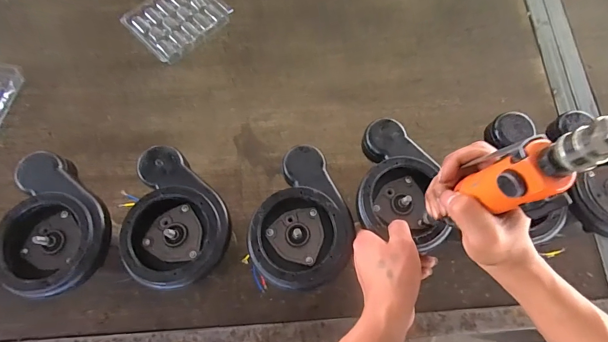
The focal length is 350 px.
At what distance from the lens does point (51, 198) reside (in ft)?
1.36

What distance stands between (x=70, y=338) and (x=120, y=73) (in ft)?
1.56

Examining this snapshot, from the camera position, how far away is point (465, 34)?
2.262ft

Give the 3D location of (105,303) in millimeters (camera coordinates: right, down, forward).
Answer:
(-316, 211, 573)

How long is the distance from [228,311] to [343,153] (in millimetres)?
330

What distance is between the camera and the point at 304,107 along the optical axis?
671 mm

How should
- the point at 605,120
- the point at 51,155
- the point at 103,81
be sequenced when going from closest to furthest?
the point at 605,120
the point at 51,155
the point at 103,81

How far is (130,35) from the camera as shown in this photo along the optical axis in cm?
72.2

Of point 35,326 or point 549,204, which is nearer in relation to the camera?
point 549,204

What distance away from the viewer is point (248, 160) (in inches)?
25.24

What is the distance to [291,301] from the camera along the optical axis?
569 mm

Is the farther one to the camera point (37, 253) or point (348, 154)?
point (348, 154)

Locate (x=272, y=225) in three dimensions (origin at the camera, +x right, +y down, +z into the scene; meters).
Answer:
(-0.037, 0.066, 0.425)

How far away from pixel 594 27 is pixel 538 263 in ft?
2.29

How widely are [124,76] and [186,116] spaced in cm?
15.9

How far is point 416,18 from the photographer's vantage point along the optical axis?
0.72m

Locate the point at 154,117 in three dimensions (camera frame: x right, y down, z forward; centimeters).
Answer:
(-28.1, -10.1, 67.0)

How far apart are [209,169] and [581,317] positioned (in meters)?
0.54

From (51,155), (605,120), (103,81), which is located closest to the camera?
(605,120)

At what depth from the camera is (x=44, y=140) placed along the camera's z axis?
65.7 centimetres

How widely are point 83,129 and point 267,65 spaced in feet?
1.20

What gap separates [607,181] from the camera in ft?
1.37

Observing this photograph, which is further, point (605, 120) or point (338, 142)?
point (338, 142)
